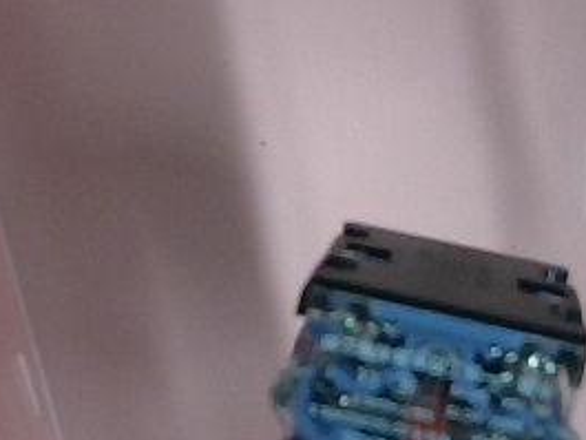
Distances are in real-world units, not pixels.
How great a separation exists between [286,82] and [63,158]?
0.049 m

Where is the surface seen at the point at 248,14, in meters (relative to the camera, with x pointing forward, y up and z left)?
(0.197, 0.040, 0.009)

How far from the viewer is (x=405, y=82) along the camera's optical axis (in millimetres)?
197

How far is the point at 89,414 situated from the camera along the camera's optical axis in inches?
8.98

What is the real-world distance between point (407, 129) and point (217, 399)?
7.2cm

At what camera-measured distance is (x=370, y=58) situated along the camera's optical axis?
0.196 meters

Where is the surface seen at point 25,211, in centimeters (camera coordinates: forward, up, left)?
(21.5, 0.2, 5.6)

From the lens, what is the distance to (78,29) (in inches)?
7.96

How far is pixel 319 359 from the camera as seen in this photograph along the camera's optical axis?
13.7 centimetres

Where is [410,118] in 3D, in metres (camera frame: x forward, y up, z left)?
(0.199, 0.020, -0.023)

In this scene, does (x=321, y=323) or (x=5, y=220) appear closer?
(x=321, y=323)

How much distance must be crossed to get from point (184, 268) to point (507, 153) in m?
0.070

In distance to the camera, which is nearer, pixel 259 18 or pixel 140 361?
pixel 259 18

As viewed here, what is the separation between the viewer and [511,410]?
13.3 centimetres

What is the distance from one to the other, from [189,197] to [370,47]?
0.048 meters

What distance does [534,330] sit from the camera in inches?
5.37

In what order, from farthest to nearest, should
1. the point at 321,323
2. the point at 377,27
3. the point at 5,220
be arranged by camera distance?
the point at 5,220
the point at 377,27
the point at 321,323

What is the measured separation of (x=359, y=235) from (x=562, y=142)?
5.6 centimetres

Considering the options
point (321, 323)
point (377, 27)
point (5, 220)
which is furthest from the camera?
point (5, 220)

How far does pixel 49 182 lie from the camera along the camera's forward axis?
0.698ft

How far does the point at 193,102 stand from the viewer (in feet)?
0.668

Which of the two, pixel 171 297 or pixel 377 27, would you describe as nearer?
pixel 377 27

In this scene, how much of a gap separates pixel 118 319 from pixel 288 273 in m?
0.038
